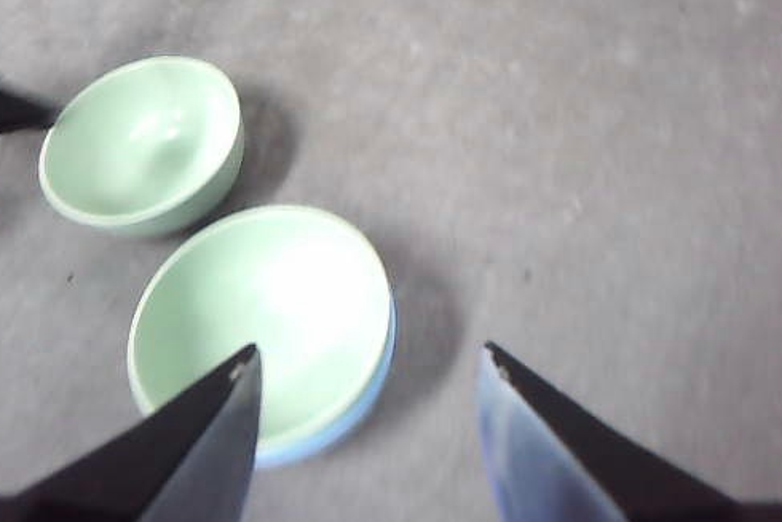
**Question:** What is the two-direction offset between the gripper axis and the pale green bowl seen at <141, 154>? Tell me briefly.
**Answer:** You'd move 166 mm to the left and 70 mm down.

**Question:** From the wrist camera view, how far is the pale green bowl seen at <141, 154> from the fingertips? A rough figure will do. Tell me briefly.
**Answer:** About 428 mm straight-line.

